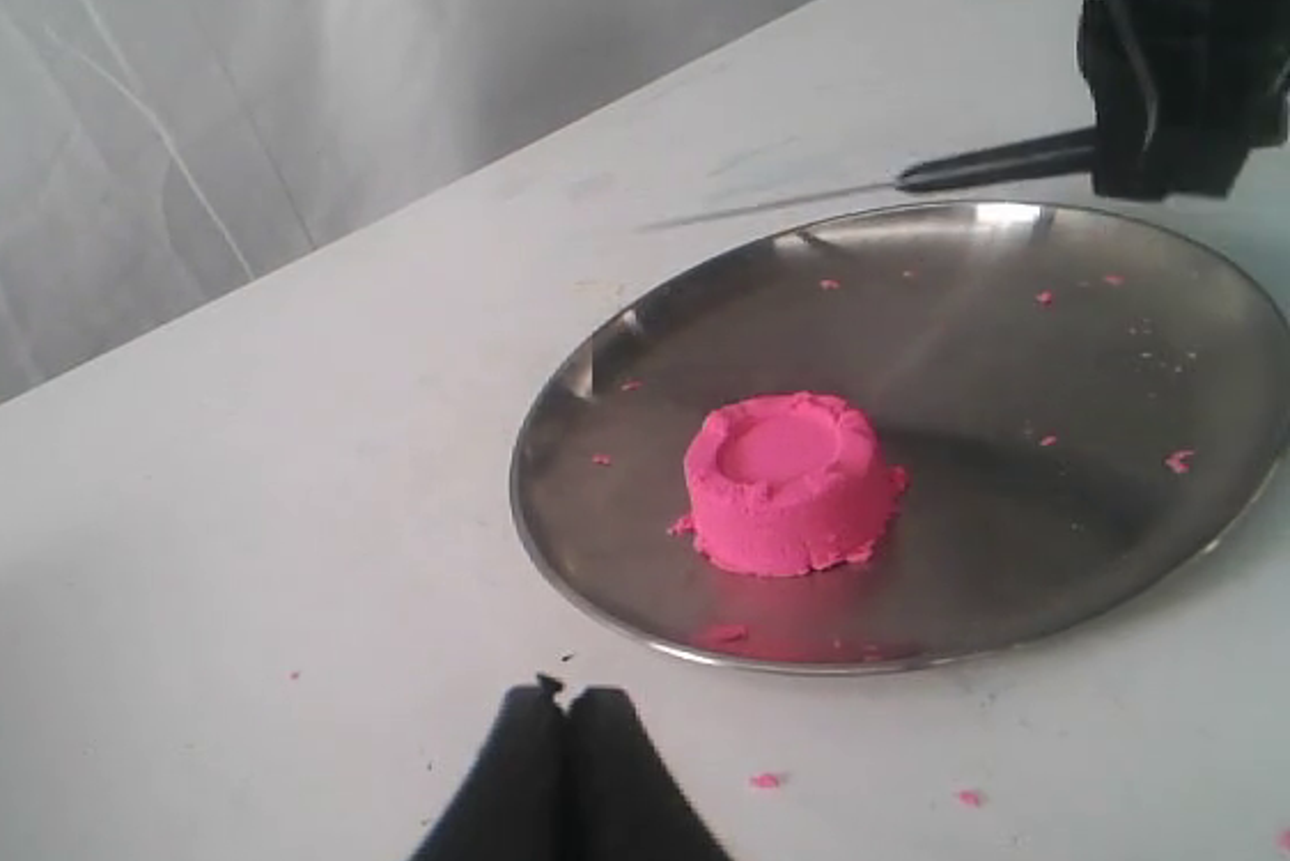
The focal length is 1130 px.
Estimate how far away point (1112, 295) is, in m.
0.41
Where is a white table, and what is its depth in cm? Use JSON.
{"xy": [859, 804], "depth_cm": 28.3}
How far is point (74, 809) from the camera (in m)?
0.39
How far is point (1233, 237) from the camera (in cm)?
42.4
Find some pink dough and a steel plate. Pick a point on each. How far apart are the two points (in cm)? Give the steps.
Pink dough: at (793, 478), depth ≈ 35.0 cm
Steel plate: at (1017, 357), depth ≈ 40.7 cm
Offset across the image ≈ 10.2 cm
Depth offset = 40.7 − 35.0 = 5.7 cm
Total distance = √(offset across the image² + depth offset²) = √(10.2² + 5.7²) = 11.7 cm
